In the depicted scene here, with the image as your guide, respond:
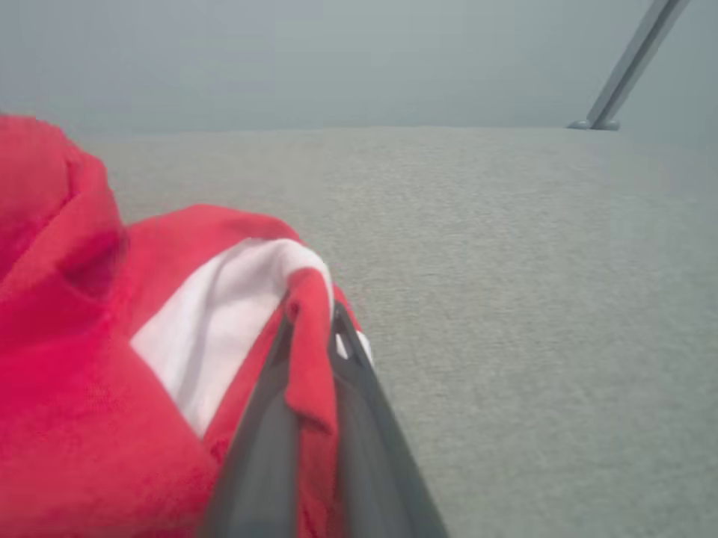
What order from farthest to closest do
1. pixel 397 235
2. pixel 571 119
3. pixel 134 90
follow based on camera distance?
pixel 571 119 > pixel 134 90 > pixel 397 235

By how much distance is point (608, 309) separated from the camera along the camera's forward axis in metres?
0.187

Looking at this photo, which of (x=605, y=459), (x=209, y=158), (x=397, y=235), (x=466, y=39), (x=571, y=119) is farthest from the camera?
(x=571, y=119)

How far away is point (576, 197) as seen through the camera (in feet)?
0.841

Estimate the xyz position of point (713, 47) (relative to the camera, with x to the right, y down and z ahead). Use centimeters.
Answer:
(59.0, -36.9, 62.7)

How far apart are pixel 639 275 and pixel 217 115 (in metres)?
0.526

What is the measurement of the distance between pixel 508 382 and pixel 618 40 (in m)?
0.689

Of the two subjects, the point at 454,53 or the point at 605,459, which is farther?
the point at 454,53

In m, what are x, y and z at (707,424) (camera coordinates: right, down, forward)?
(0.137, 0.061, 0.154)

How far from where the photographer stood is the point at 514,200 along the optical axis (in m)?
0.244

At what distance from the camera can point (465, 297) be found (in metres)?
0.182

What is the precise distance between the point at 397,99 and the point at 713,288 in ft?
1.565

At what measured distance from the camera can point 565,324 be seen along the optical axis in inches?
7.01

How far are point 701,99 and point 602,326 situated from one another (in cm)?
81.4

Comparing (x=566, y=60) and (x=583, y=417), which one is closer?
(x=583, y=417)

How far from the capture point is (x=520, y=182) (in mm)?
263

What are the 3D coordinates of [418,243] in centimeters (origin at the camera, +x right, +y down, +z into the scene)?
(3.1, -1.4, 20.4)

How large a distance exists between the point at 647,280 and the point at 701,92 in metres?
0.755

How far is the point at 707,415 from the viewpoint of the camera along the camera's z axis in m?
0.157

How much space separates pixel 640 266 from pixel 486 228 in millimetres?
83

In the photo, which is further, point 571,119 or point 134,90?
point 571,119

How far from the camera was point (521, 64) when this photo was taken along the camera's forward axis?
584 mm

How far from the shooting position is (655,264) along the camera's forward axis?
21.5 cm
